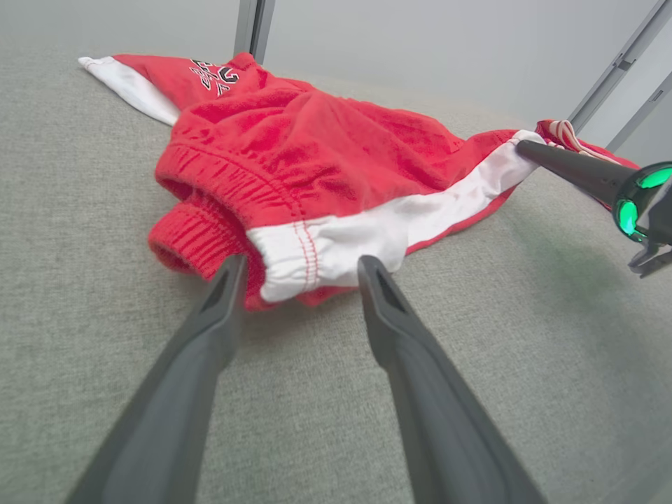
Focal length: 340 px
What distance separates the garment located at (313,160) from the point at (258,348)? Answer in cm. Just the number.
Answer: 8.3
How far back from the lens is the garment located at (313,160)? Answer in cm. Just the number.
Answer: 13.9
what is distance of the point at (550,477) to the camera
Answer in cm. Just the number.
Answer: 15.5
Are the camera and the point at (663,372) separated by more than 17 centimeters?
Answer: yep
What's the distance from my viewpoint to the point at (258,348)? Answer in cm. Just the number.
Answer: 14.7
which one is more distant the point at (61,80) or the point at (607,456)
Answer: point at (61,80)
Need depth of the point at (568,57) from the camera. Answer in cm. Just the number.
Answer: 92.5
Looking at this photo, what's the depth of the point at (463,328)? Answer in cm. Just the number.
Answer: 19.7
